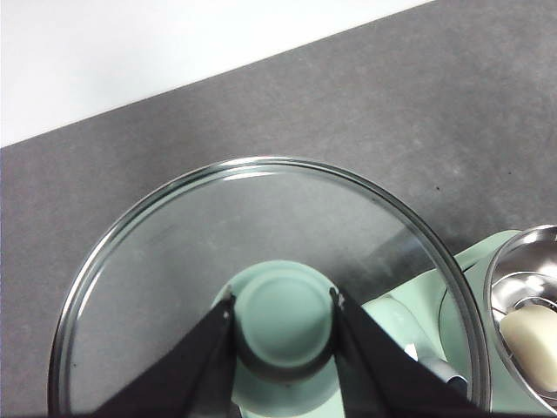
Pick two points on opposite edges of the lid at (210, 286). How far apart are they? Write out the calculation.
Physical span ~ 14.9 cm
Opposite edges: (72, 286), (466, 286)
Apparent span = 466 - 72 = 394 px
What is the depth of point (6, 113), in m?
0.452
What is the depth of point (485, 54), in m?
0.618
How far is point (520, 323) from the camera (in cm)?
31.9
